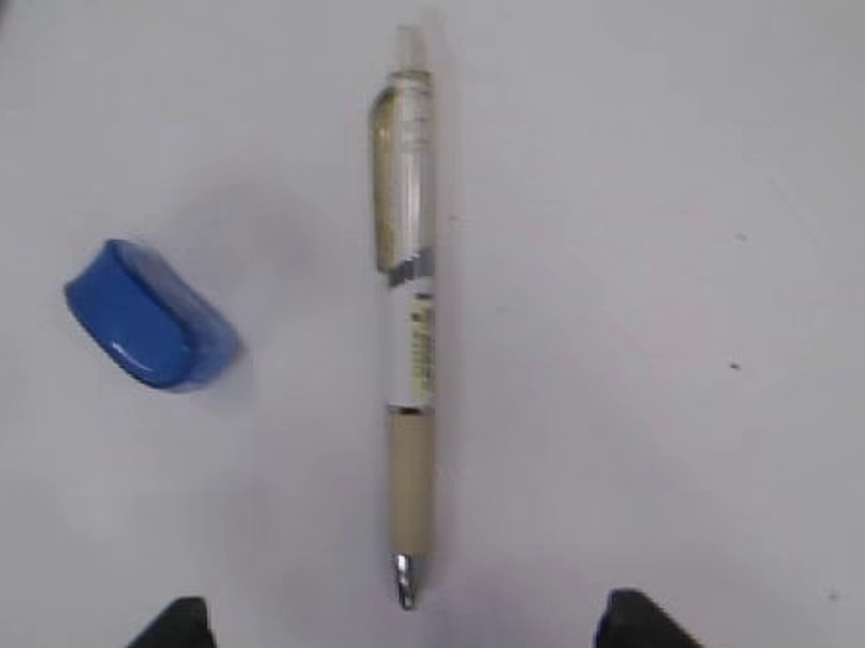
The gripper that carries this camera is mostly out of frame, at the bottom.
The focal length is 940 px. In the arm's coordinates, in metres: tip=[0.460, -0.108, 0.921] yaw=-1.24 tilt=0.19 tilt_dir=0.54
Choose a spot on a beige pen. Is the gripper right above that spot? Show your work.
Beige pen: pixel (405, 363)
Going straight down, the gripper lands at: (410, 407)
Gap right in the image: about -0.001 m
Gap up in the image: about 0.011 m
Image right, in the arm's axes = (cos(yaw), sin(yaw)) = (cos(-1.24), sin(-1.24)) = (0.325, -0.946)
Image up, in the arm's axes = (-sin(yaw), cos(yaw)) = (0.946, 0.325)
Move = gap right * image right + gap up * image up = -0.001 * (0.325, -0.946) + 0.011 * (0.946, 0.325) = (0.010, 0.005) m
Target = tip + move = (0.460, -0.108) + (0.010, 0.005) = (0.470, -0.103) m
Length of the move = sqrt(0.010^2 + 0.005^2) = 0.011 m
Lined up (within 0.02 m)? 0.011 < 0.02, so yes
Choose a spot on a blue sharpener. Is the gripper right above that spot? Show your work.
Blue sharpener: pixel (150, 315)
Going straight down, the gripper lands at: (410, 407)
Gap right in the image: about -0.059 m
Gap up in the image: about 0.026 m
Image right, in the arm's axes = (cos(yaw), sin(yaw)) = (cos(-1.24), sin(-1.24)) = (0.325, -0.946)
Image up, in the arm's axes = (-sin(yaw), cos(yaw)) = (0.946, 0.325)
Move = gap right * image right + gap up * image up = -0.059 * (0.325, -0.946) + 0.026 * (0.946, 0.325) = (0.005, 0.064) m
Target = tip + move = (0.460, -0.108) + (0.005, 0.064) = (0.465, -0.044) m
Length of the move = sqrt(0.005^2 + 0.064^2) = 0.064 m
Lined up (within 0.02 m)? 0.064 >= 0.02, so no
